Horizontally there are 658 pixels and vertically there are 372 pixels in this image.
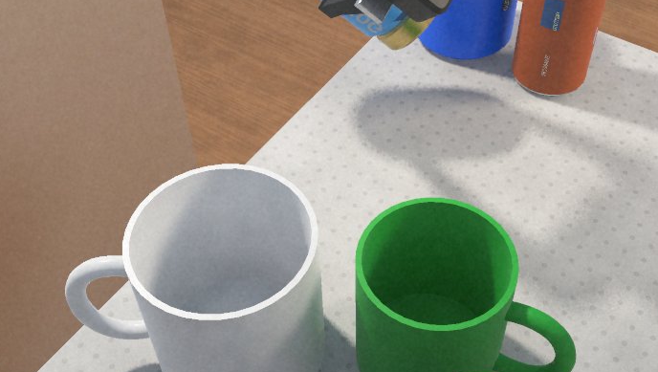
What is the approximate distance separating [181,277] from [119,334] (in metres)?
0.05

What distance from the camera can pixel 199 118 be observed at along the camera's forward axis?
178.6 centimetres

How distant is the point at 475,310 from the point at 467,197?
0.09m

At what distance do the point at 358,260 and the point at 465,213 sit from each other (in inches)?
2.49

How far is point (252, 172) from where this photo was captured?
43.3 cm

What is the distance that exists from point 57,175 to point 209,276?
0.54 m

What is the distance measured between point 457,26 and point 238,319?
0.31 m

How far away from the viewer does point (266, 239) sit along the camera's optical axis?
0.47 metres

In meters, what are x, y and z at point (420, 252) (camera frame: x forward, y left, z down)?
(0.463, -0.050, 0.036)

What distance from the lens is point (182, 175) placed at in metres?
0.43

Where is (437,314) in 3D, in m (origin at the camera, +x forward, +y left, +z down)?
(0.485, -0.062, 0.073)

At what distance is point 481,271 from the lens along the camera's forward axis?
17.82 inches

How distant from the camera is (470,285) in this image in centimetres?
47.0

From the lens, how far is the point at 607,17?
1964 millimetres

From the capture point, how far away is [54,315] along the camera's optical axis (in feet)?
3.54

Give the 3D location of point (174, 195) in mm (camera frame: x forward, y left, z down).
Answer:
(434, 78, 5)

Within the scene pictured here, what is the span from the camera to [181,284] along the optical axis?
482 mm
